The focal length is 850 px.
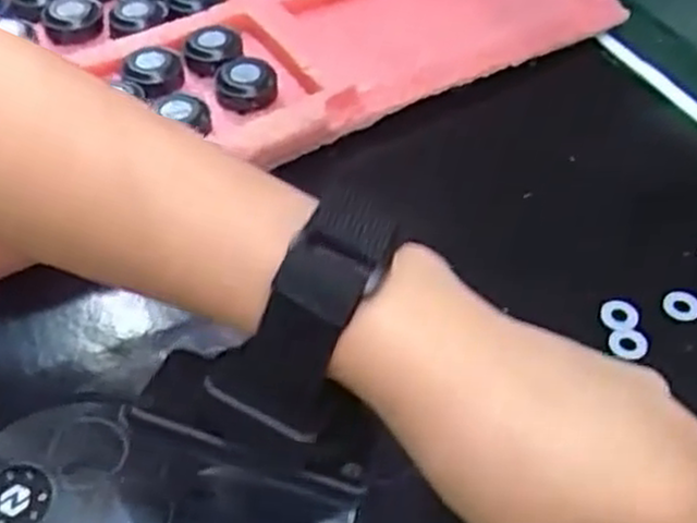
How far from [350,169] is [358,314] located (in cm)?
19.9

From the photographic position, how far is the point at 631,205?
15.07 inches

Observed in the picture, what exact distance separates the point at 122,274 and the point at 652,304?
211 millimetres

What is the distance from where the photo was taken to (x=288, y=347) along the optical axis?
8.89 inches

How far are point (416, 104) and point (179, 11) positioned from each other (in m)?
0.137

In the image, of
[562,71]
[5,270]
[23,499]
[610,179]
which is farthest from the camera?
[562,71]

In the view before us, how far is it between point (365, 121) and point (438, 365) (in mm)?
211

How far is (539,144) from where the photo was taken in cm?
40.6

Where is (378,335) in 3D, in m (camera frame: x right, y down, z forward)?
(0.007, 0.018, 0.210)

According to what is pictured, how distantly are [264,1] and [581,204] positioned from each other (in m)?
0.198

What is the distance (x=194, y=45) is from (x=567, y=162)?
190 millimetres

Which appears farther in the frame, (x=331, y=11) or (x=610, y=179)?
(x=331, y=11)

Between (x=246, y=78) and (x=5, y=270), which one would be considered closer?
(x=5, y=270)

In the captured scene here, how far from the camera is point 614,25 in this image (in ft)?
1.518

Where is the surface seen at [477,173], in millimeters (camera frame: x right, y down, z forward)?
(61, -42, 402)

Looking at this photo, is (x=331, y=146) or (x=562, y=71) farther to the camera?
(x=562, y=71)

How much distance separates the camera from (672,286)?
34.8 cm

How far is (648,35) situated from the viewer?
460 mm

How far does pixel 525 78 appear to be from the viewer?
43.7cm

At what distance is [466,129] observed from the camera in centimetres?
41.8

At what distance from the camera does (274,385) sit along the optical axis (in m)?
0.239

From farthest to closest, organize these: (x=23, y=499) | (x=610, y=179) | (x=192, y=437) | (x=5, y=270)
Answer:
(x=610, y=179) > (x=5, y=270) > (x=23, y=499) > (x=192, y=437)

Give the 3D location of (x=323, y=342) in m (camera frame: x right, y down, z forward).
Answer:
(-0.006, 0.021, 0.218)
